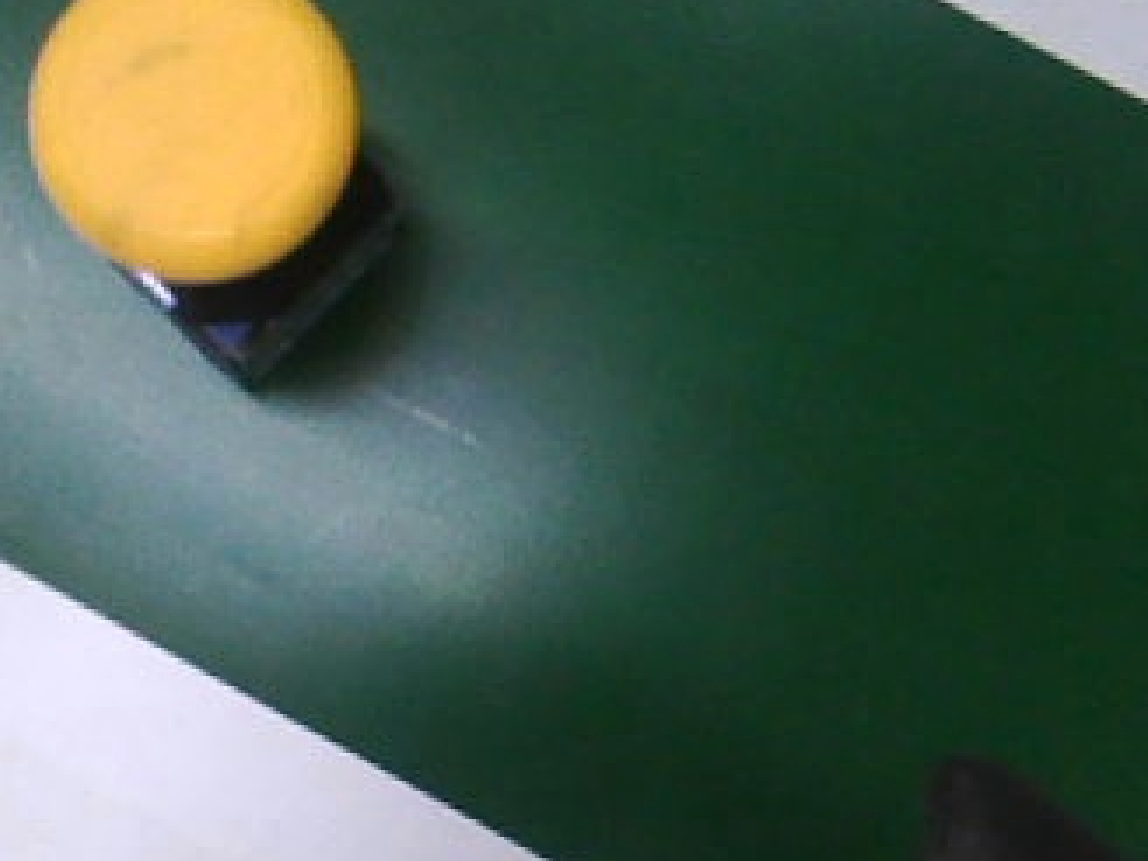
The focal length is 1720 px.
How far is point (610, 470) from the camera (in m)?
0.266
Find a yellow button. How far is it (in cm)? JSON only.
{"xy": [194, 106], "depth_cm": 19.2}
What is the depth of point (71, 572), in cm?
26.6
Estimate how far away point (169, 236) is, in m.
0.192
